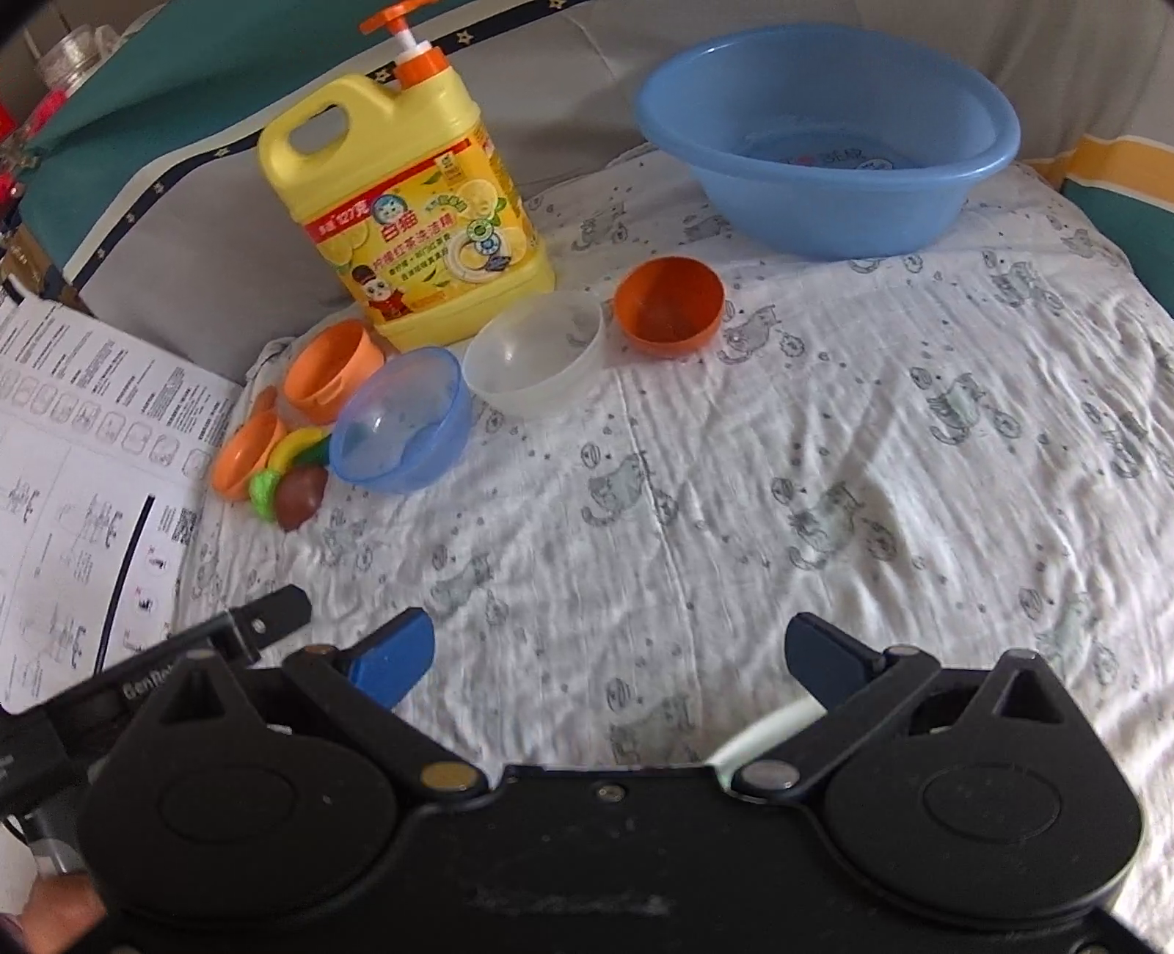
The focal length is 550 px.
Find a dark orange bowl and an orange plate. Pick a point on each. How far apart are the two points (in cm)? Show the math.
Dark orange bowl: pixel (670, 307), depth ~ 33.0 cm
Orange plate: pixel (243, 456), depth ~ 43.5 cm
Offset across the image ~ 39.5 cm
Depth offset = 43.5 - 33.0 = 10.5 cm
Straight-line distance = sqrt(offset across the image**2 + depth offset**2) = sqrt(39.5**2 + 10.5**2) = 40.9 cm
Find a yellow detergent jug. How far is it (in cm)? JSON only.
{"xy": [412, 221], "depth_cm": 31.9}
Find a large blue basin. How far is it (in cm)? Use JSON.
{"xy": [826, 140], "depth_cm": 38.7}
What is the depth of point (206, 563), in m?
0.391
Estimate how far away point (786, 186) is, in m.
0.252
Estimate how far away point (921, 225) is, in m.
0.277
